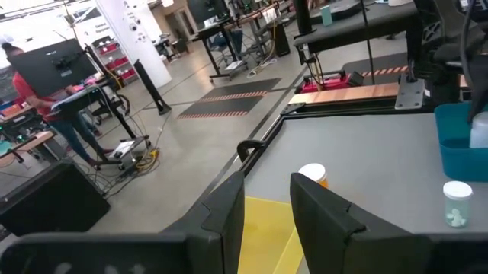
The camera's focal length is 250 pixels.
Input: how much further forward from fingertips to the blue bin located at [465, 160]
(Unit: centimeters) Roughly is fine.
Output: 23 centimeters
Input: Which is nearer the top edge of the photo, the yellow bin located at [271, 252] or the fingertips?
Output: the fingertips
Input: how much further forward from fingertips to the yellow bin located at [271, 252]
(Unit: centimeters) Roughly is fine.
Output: 22 centimeters
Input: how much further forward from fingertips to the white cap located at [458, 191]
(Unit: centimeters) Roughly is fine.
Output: 16 centimeters
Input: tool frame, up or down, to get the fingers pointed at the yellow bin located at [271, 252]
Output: down
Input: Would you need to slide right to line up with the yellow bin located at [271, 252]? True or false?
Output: true
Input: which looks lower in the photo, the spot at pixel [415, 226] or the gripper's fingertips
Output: the spot at pixel [415, 226]
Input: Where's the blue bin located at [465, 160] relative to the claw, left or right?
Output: right
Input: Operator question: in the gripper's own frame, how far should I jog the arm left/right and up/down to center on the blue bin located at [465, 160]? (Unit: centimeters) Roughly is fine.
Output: 31 centimeters right / 9 centimeters down
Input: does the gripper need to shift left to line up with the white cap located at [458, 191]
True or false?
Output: false
